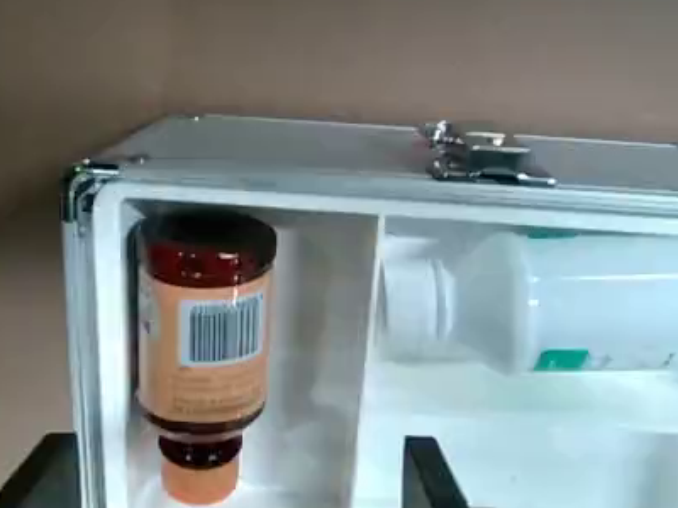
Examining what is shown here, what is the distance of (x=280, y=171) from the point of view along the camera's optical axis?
0.623ft

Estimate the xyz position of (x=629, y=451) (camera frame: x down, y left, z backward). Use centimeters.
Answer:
(7.5, -11.0, -26.1)

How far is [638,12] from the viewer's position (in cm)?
28.6

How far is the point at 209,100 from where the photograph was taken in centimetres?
29.3

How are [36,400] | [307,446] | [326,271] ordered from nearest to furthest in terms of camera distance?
1. [326,271]
2. [307,446]
3. [36,400]

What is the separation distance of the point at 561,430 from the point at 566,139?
0.415 ft

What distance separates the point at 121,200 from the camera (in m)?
0.188

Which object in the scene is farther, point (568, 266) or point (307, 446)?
point (307, 446)

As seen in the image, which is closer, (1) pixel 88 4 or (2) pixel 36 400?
(1) pixel 88 4

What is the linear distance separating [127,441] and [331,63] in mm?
178

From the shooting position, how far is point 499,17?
28.5cm

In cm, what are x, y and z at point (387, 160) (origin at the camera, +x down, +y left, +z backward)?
(-3.0, -1.5, -21.3)

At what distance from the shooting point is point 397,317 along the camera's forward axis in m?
0.204

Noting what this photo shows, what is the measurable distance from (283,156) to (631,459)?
177mm

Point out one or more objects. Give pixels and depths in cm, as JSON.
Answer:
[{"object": "open medical kit", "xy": [292, 148], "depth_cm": 22.7}, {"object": "white bottle", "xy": [617, 309], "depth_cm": 20.0}, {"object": "brown bottle", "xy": [214, 334], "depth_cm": 19.7}]

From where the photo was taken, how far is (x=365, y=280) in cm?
22.6

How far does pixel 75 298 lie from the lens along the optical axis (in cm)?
19.8

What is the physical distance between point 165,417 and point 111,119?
153 millimetres
